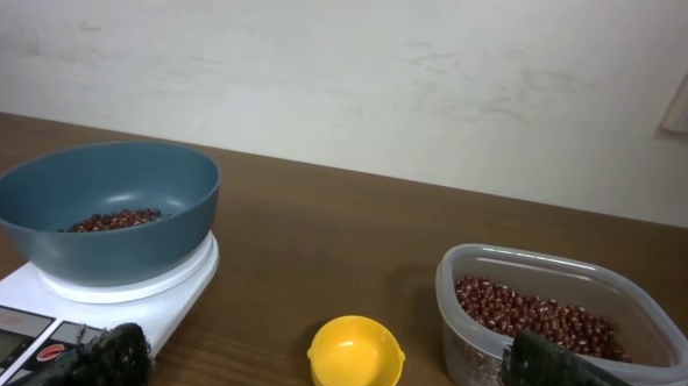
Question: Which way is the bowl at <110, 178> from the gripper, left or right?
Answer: left

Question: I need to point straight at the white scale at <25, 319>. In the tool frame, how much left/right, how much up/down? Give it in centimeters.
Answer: 22.7 cm left, then 11.8 cm down

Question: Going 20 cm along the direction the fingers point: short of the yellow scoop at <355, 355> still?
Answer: no

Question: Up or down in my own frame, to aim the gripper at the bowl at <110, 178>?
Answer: down

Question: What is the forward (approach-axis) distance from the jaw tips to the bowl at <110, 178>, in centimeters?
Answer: 27.7 cm

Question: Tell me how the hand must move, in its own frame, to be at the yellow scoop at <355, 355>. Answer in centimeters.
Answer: 1.9 cm right, then 15.8 cm down, then 15.1 cm forward

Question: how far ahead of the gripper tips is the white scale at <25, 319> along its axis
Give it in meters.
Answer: 0.144 m

